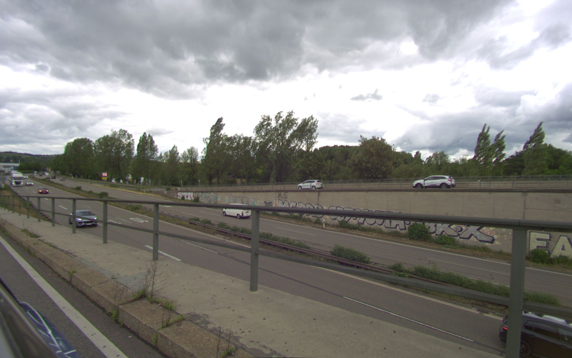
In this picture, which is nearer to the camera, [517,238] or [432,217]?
[517,238]

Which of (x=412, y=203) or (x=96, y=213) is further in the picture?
(x=96, y=213)

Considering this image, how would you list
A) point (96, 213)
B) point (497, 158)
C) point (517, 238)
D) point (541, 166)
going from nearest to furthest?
1. point (517, 238)
2. point (541, 166)
3. point (497, 158)
4. point (96, 213)

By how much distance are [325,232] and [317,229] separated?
1789 mm

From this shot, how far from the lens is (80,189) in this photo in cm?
7536

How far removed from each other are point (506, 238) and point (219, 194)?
43757 mm

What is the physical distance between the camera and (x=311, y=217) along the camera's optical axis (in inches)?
1628

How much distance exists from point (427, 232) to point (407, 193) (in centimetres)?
443

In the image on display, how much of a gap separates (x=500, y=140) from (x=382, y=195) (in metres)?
20.4

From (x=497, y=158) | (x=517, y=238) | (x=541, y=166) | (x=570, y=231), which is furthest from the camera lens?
(x=497, y=158)

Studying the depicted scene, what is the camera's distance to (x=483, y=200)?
92.2 ft

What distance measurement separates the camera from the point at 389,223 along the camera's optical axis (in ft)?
112

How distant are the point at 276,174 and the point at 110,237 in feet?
137

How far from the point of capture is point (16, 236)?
8372 mm

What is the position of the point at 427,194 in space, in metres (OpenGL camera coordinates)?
(15.39, -1.66, -31.38)

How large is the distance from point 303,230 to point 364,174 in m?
16.3

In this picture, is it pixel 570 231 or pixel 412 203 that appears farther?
pixel 412 203

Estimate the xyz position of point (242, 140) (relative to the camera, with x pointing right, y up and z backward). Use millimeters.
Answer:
(-8594, 8001, -64815)

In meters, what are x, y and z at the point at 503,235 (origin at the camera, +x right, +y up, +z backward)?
(20.19, -5.09, -27.05)

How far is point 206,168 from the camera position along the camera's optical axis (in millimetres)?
71563

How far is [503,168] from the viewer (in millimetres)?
40650

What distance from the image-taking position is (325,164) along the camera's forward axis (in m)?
53.4

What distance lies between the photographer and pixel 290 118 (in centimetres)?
6219
